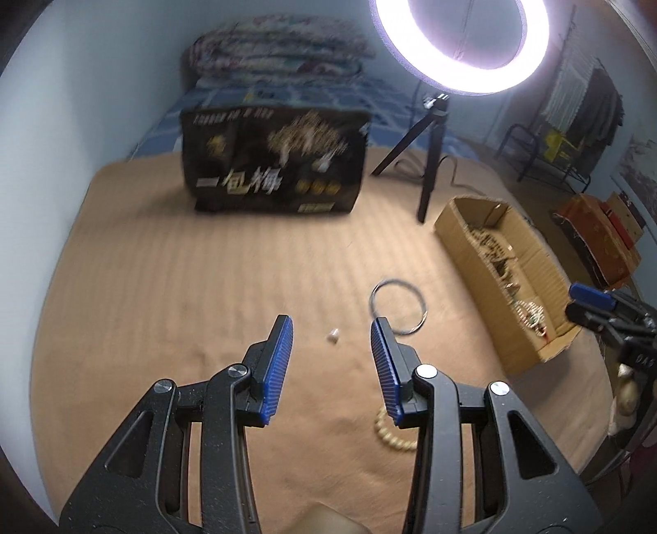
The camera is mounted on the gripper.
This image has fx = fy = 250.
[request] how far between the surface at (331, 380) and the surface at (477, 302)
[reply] 0.211 m.
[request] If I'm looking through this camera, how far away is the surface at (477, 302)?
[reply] 0.287 m.
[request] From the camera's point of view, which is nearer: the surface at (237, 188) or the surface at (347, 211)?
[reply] The surface at (237, 188).
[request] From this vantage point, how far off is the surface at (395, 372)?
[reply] 0.079 m.
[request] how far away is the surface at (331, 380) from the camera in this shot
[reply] 0.217 m.
